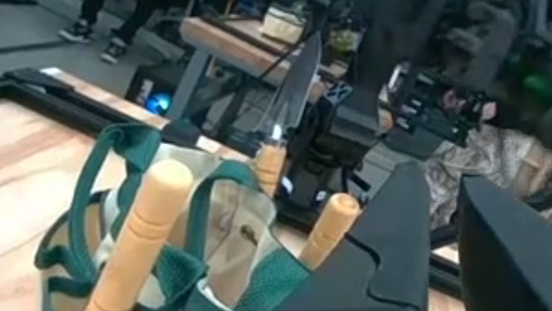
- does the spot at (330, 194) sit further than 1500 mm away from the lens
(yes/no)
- No.
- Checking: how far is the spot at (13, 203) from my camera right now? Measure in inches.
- Approx. 23.1 in.
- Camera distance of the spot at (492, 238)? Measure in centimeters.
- Approx. 7.8 cm.
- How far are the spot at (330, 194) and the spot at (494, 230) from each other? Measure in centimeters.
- Approx. 71.2 cm.
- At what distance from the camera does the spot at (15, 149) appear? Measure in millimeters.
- Approx. 687 mm.
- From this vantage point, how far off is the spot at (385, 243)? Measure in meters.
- Approx. 0.076 m.
